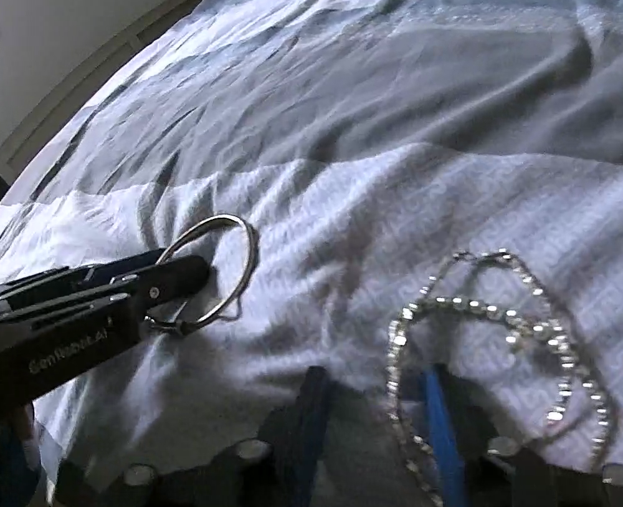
The distance between the lens and point (518,484) is 5.5 centimetres.
Point (485,279) has a depth from the camera of 11.0 centimetres.
The camera sees point (413,500) at a depth of 8.2 centimetres.
The range offset of point (336,214) beyond point (244,396) is 3.1 centimetres.
